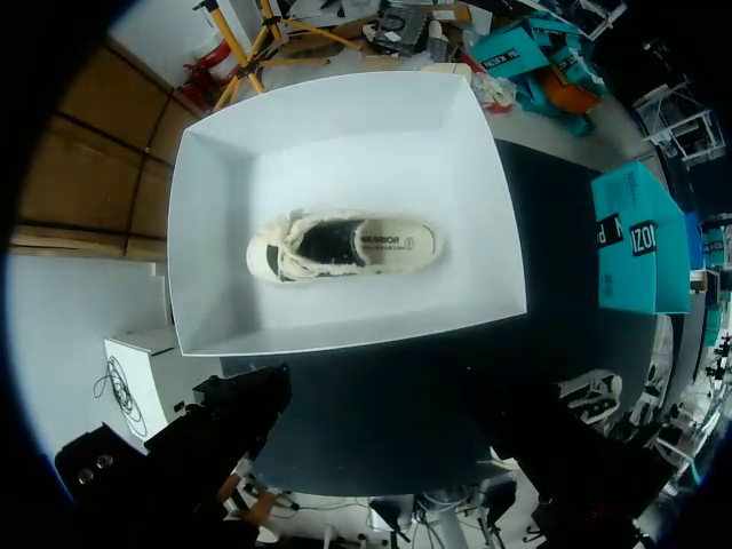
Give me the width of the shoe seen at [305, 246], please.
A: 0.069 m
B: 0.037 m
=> A
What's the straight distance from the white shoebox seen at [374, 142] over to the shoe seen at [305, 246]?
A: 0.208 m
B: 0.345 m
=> A
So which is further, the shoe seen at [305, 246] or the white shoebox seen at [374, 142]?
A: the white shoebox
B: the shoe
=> A
